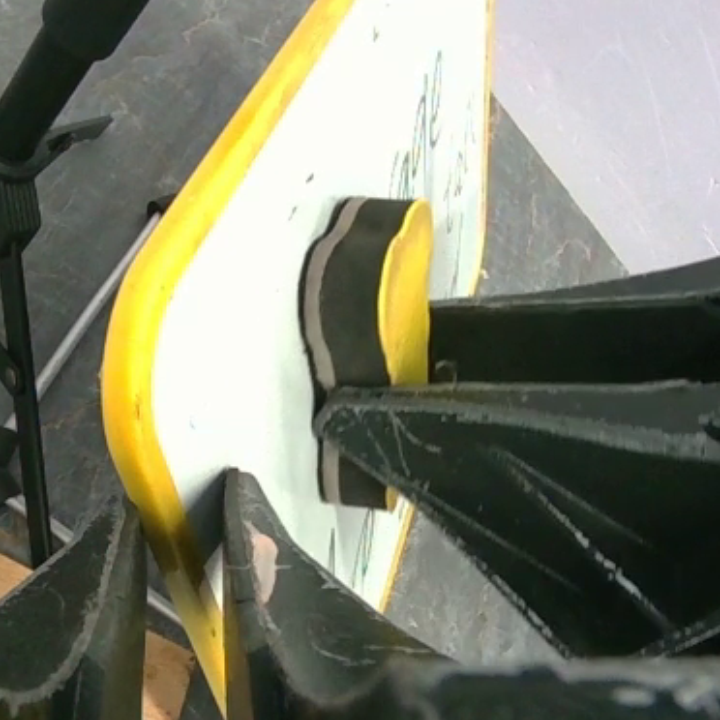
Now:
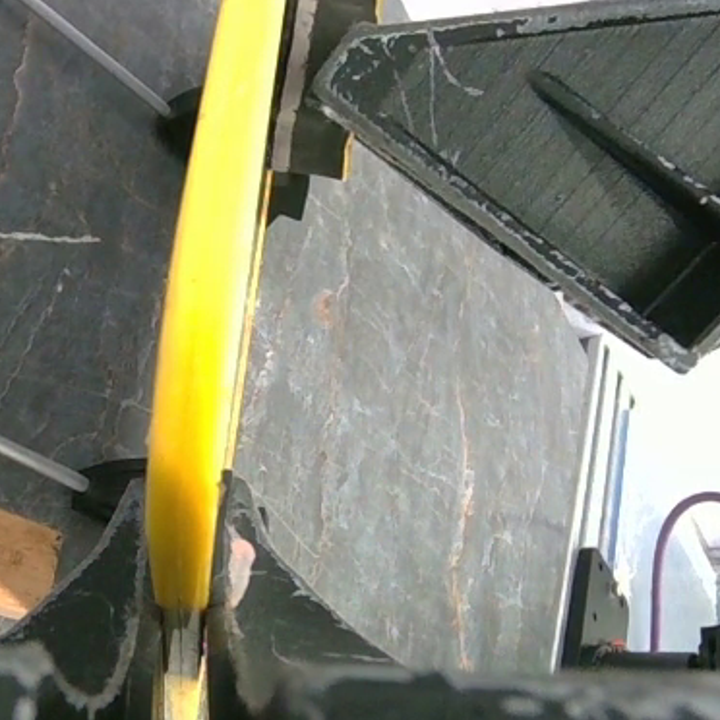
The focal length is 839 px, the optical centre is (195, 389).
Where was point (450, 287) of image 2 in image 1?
hidden
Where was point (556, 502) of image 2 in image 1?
out of view
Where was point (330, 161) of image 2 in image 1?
moved
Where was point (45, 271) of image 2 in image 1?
hidden
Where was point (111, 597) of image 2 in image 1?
on the gripper
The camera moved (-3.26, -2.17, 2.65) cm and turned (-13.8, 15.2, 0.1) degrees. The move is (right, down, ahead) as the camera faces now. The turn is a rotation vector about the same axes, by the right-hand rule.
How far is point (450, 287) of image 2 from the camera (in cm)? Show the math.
In image 1: hidden, so can't triangulate
Estimated depth ≈ 49.2 cm
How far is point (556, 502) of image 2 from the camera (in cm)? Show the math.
In image 1: out of view, so can't triangulate
Estimated depth ≈ 54.8 cm
